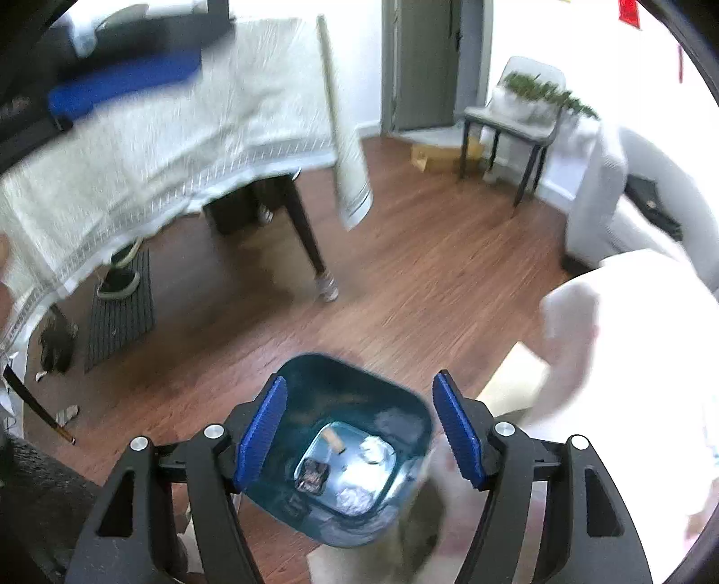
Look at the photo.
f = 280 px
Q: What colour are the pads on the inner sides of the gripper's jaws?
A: The pads on the gripper's jaws are blue.
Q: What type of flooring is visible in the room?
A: Reddish-brown wood-look flooring
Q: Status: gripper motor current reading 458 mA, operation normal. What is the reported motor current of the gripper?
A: 458 mA
Q: the surface at (430, 207) further from lens than the surface at (206, 156)
Return a boolean.
A: True
Q: what depth is the bin at (342, 453) at
Use a full sentence.
A: The camera is separated from the bin at (342, 453) by 52.3cm.
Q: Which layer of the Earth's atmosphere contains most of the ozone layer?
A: Most of the ozone layer is found in the stratosphere.
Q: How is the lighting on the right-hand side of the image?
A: Very bright and overexposed
